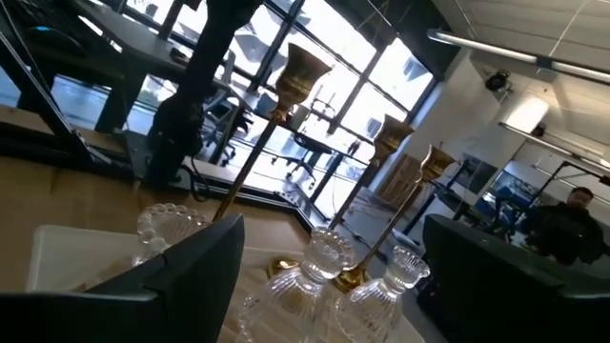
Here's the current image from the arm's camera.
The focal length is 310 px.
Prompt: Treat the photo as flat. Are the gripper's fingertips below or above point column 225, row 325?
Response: above

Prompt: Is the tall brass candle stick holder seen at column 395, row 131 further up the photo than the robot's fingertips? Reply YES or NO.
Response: YES

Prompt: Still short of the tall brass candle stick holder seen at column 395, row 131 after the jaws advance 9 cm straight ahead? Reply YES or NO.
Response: YES

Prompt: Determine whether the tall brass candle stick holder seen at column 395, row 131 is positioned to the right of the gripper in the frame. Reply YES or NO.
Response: YES

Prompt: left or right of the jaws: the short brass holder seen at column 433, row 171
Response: right

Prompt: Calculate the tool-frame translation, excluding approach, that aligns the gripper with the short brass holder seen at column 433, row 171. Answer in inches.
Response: right by 4.9 in, down by 2.5 in

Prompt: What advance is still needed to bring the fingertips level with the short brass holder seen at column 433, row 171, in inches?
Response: about 8.7 in

